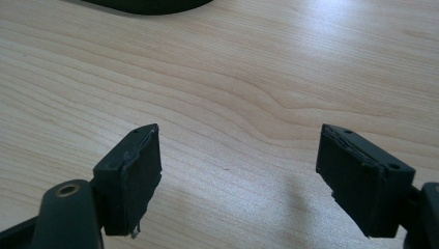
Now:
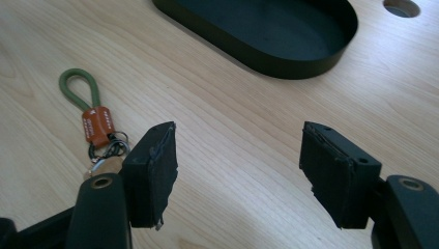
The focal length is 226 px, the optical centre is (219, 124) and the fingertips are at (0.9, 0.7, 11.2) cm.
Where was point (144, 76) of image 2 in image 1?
out of view
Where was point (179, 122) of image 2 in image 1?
[37, 88]
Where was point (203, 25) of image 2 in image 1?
out of view
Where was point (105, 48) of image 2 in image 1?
out of view
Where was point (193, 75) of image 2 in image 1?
[58, 35]
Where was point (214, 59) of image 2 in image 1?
[86, 14]
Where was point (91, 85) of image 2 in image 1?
out of view
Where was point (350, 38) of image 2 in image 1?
out of view
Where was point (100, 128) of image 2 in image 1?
out of view
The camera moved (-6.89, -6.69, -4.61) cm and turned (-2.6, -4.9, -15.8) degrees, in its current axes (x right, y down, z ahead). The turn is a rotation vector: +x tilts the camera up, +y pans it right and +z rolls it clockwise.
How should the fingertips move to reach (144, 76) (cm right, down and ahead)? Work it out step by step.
Same point in image 1: out of view, so can't triangulate
Depth by eye ≈ 25.0 cm
Right of the camera = (x - centre x) * depth / focal length = (144 - 219) * 25.0 / 226 = -8.3 cm
Down from the camera = (y - centre y) * depth / focal length = (76 - 124) * 25.0 / 226 = -5.3 cm
From the fingertips = (right, down, depth) - fingertips = (-8.3, -5.3, 25.0) - (0.9, 0.7, 11.2) = (-9.2, -6.0, 13.8) cm
Is that point where the fingertips would close? no
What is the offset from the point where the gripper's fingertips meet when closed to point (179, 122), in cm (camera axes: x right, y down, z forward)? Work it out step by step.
Same point in image 1: (37, 88)
Lens distortion: small
With the camera's turn undone = (37, 88) rotated by (2.6, 4.9, 15.8) degrees = (81, 36)
Disparity in x = 81 - 179 = -98 px
Pixels from centre = 81 - 219 = -138 px
Depth = (focal length * move right - pixels from centre * move ahead) / disparity = (226 * (-6.89) - (-138) * (-4.61)) / (-98) = (-1557.14 - 636.18) / (-98) = -2193.32 / (-98) = 22.4 cm
Right of the camera = (x - centre x) * depth / focal length = (179 - 219) * 22.4 / 226 = -4.0 cm
Down from the camera = (y - centre y) * depth / focal length = (122 - 124) * 22.4 / 226 = -0.2 cm
From the fingertips = (right, down, depth) - fingertips = (-4.0, -0.2, 22.4) - (0.9, 0.7, 11.2) = (-4.9, -0.9, 11.2) cm
Is that point where the fingertips would close? no
